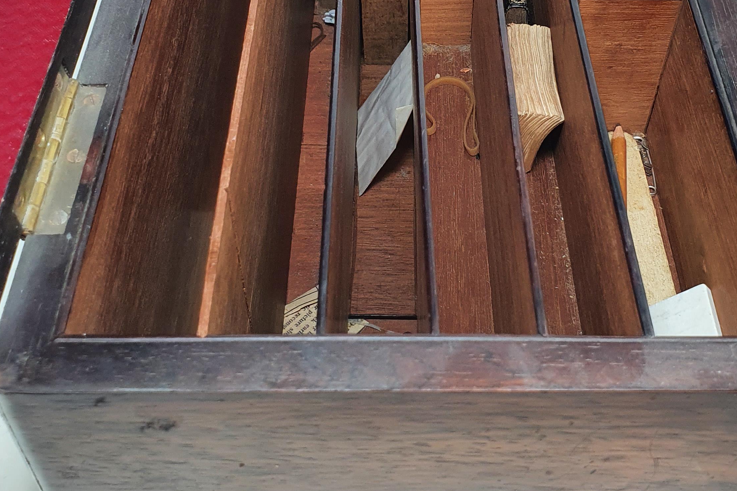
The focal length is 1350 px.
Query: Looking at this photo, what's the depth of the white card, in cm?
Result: 53.2 centimetres
